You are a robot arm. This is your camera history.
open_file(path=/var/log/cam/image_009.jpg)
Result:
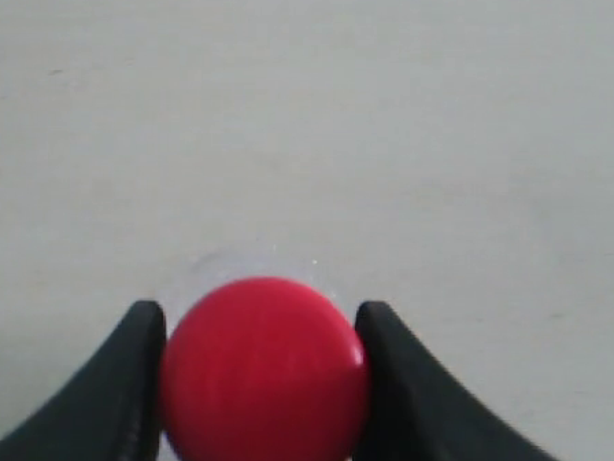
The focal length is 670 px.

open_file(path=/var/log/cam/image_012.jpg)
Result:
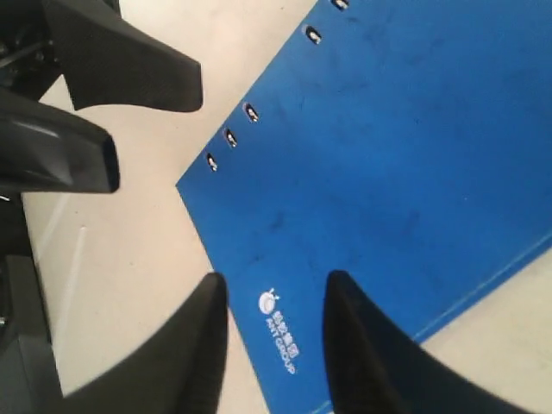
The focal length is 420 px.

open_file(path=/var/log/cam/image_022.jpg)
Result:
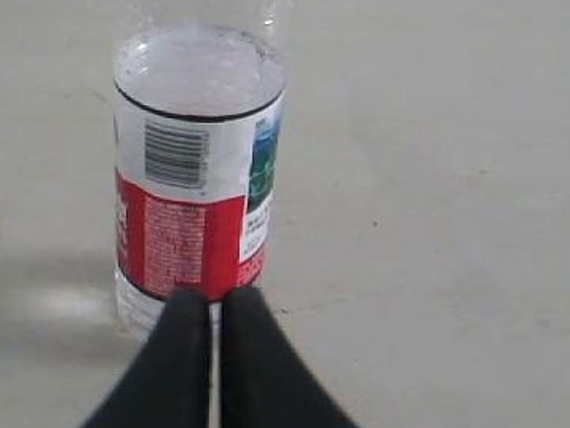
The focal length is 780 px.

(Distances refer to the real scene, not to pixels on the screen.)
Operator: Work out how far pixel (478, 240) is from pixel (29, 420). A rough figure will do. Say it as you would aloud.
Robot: Twenty-four centimetres
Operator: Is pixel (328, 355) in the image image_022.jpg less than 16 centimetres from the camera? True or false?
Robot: False
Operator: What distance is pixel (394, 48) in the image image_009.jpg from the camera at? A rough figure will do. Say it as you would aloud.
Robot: Fifty-five centimetres
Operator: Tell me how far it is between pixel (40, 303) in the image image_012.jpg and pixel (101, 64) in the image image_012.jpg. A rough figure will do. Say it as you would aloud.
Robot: Thirty-two centimetres
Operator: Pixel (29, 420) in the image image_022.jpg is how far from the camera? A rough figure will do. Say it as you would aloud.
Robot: Thirty-two centimetres
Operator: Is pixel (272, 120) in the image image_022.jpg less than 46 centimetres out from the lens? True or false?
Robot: True
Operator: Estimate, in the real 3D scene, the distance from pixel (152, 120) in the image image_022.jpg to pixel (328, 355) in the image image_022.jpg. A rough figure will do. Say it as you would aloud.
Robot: Fifteen centimetres
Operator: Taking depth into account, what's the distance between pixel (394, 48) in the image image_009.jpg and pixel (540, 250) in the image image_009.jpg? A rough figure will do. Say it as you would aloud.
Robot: Twenty-one centimetres
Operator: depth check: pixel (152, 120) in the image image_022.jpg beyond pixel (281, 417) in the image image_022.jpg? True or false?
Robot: True
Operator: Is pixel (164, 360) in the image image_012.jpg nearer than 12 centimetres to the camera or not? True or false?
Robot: True
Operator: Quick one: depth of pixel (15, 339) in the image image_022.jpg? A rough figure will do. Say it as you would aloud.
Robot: Thirty-four centimetres
